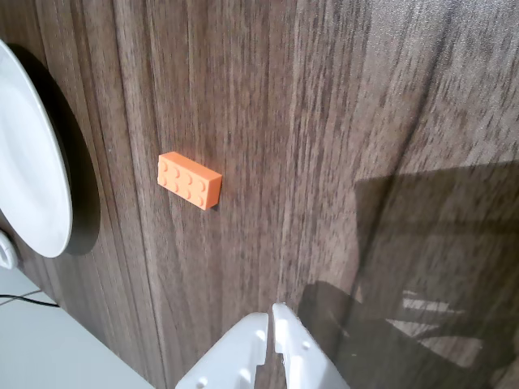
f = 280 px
Where along the depth axis is the block, counting from the camera?
=> 142 mm.
Guess the length of the block.
=> 37 mm.
narrower than 40 mm, the block?
=> Yes.
Distance from the plate near x=33, y=166 to the block near x=189, y=179?
=> 199 mm.
